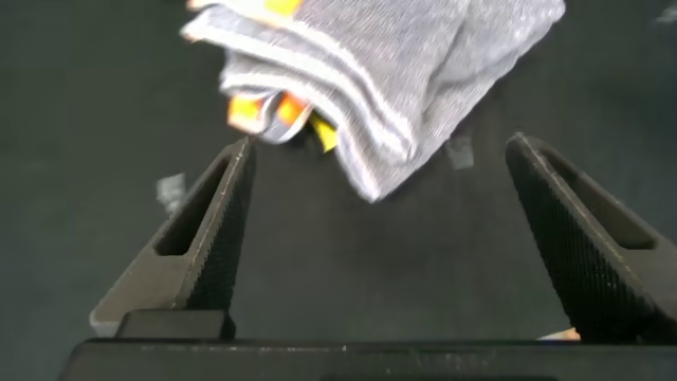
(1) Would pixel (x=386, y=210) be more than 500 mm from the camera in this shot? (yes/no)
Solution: no
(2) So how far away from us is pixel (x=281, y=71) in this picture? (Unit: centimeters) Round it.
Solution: 19 cm
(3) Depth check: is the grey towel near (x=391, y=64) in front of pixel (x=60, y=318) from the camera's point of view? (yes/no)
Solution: yes
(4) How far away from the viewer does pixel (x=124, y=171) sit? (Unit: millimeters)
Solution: 255 mm
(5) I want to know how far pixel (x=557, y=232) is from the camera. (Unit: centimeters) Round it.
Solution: 9 cm
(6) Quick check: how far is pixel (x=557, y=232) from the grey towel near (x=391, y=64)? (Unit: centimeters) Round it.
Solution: 13 cm
